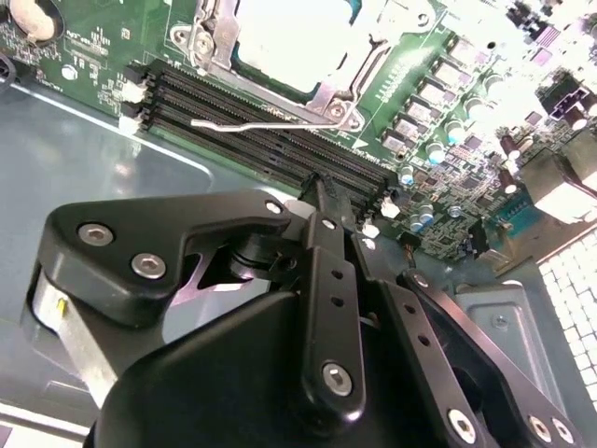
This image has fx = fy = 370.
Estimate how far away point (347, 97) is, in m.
0.180
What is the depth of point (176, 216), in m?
0.091
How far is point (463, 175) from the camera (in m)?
0.207
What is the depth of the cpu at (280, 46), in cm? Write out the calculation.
True size: about 4.9 cm
Edges: (239, 46), (348, 46)
Size in the image = 348 - 239 = 109 px
Distance from the camera = focal length * true size / size in the image = 370 * 4.9 / 109 = 16.6 cm
